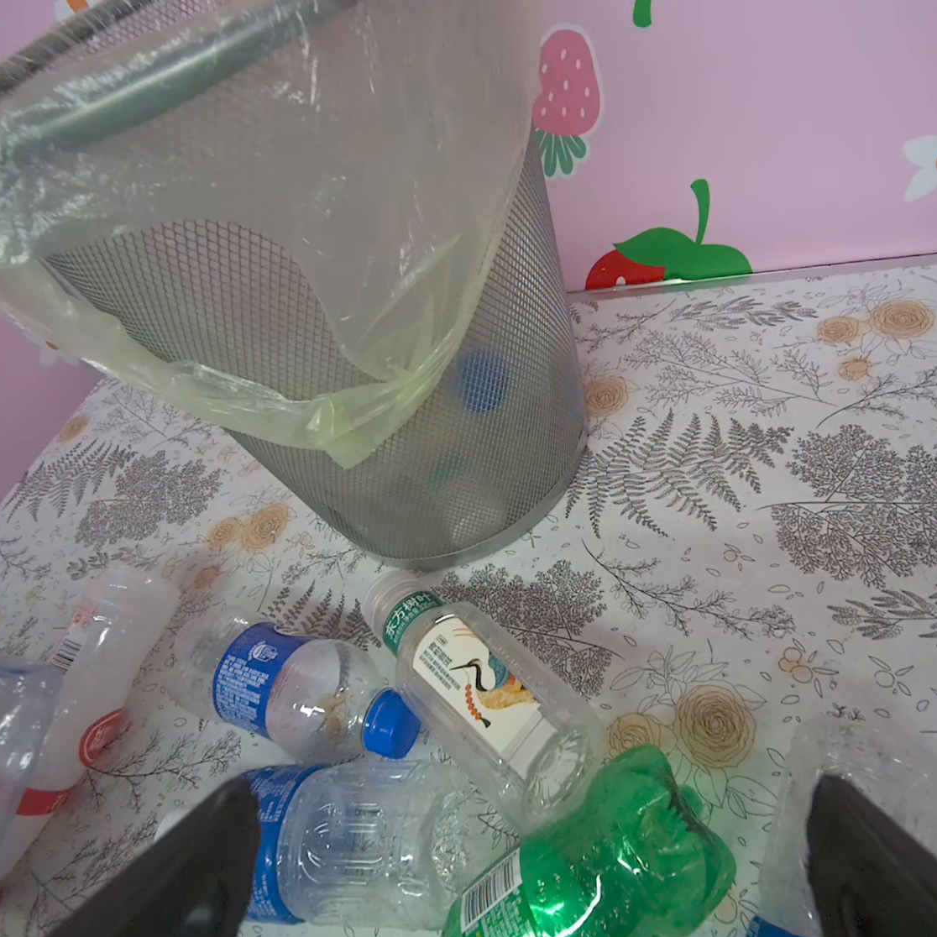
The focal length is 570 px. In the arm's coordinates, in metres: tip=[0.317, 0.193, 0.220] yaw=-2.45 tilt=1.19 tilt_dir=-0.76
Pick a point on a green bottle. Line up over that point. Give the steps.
Green bottle: at (575, 882)
Where the gripper would land: (641, 914)
Gap right in the picture ≈ -0.023 m
Gap up in the picture ≈ 0.010 m
Picture right, in the arm's axes = (cos(yaw), sin(yaw)) = (cos(-2.45), sin(-2.45)) = (-0.770, -0.638)
Picture up, in the arm's axes = (-sin(yaw), cos(yaw)) = (0.638, -0.770)
Move = gap right · picture right + gap up · picture up = -0.023 · (-0.770, -0.638) + 0.010 · (0.638, -0.770) = (0.024, 0.007) m
New position = tip + move = (0.317, 0.193) + (0.024, 0.007) = (0.341, 0.200) m
Distance to move = √(0.024² + 0.007²) = 0.025 m
Lined up before moving (within 0.02 m)? 0.025 ≥ 0.02, so no
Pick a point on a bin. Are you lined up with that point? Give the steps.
Bin: at (348, 349)
Where the gripper would land: (641, 914)
Gap right in the picture ≈ -0.071 m
Gap up in the picture ≈ 0.152 m
Picture right, in the arm's axes = (cos(yaw), sin(yaw)) = (cos(-2.45), sin(-2.45)) = (-0.770, -0.638)
Picture up, in the arm's axes = (-sin(yaw), cos(yaw)) = (0.638, -0.770)
Move = gap right · picture right + gap up · picture up = -0.071 · (-0.770, -0.638) + 0.152 · (0.638, -0.770) = (0.152, -0.072) m
New position = tip + move = (0.317, 0.193) + (0.152, -0.072) = (0.469, 0.121) m
Distance to move = √(0.152² + (-0.072)²) = 0.168 m
Lined up (within 0.02 m)? 0.168 ≥ 0.02, so no
